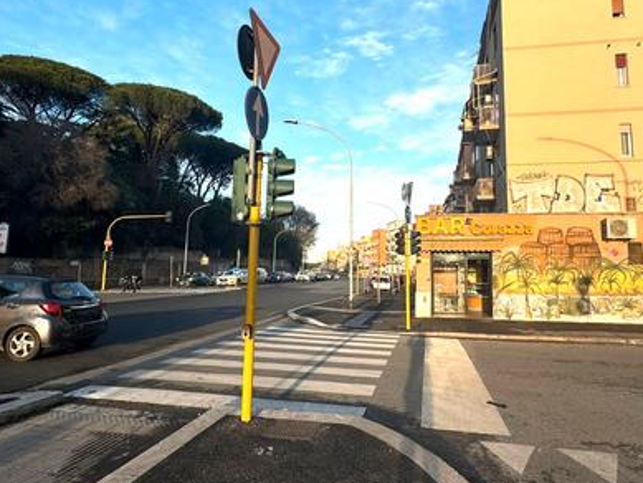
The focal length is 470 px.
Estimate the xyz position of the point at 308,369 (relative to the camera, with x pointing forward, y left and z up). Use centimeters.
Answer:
(842, 19, -225)

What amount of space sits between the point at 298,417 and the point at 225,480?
168 cm

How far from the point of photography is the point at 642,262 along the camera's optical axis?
17.7 meters

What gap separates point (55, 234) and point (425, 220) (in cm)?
3155

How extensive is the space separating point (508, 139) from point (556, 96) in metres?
3.29

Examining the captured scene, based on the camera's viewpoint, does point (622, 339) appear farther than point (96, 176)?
No

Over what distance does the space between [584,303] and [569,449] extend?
14.8 metres

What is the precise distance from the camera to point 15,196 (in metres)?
35.8

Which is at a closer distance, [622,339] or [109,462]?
[109,462]

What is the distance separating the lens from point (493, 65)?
27.3m

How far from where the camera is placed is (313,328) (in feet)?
48.9

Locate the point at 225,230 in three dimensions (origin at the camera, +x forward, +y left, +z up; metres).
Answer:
(66.79, 13.02, 1.64)

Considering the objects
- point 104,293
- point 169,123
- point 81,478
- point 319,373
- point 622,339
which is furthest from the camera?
point 169,123

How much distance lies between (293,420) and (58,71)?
4755cm

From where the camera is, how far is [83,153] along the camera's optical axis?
36.4m

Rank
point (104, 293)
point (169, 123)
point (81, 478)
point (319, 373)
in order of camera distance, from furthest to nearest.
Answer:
1. point (169, 123)
2. point (104, 293)
3. point (319, 373)
4. point (81, 478)

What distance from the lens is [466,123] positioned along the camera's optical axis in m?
29.5

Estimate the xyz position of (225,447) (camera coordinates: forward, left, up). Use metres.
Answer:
(4.70, 0.89, -1.97)

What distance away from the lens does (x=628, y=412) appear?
19.1 ft

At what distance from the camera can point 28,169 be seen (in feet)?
115

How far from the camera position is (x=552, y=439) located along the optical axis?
16.2 feet

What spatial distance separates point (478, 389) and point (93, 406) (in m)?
5.31

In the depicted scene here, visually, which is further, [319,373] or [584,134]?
[584,134]
